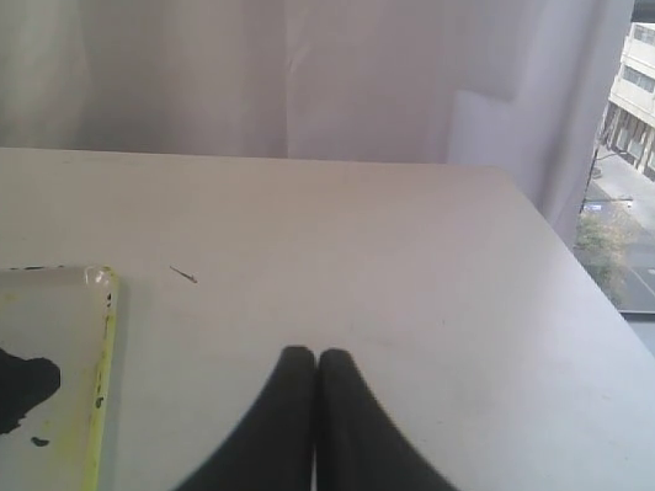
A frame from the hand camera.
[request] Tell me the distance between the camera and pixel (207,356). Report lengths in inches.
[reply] 16.5
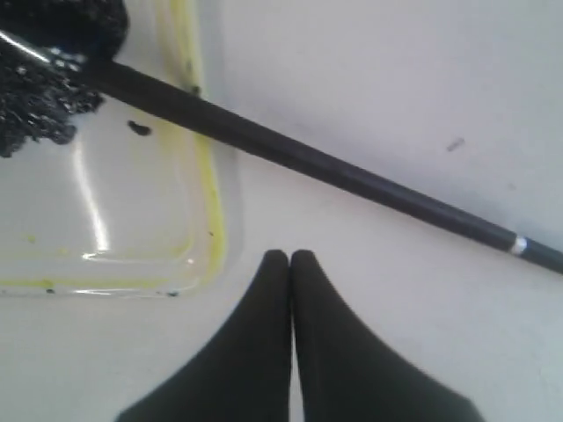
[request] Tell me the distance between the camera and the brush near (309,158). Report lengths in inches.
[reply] 6.8
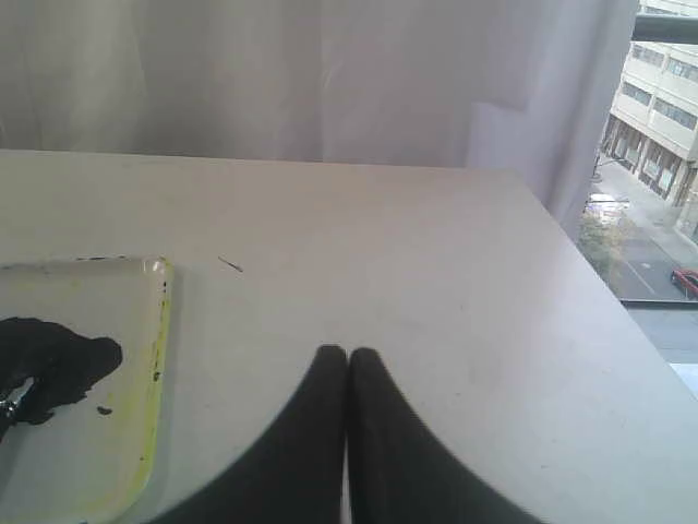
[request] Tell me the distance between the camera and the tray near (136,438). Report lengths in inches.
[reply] 13.1
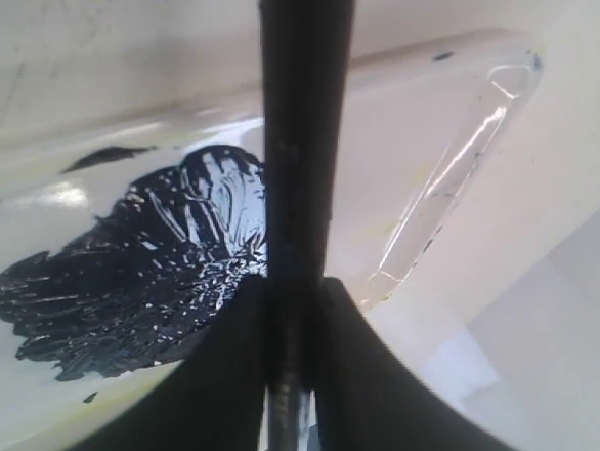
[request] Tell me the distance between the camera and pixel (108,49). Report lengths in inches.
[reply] 3.8
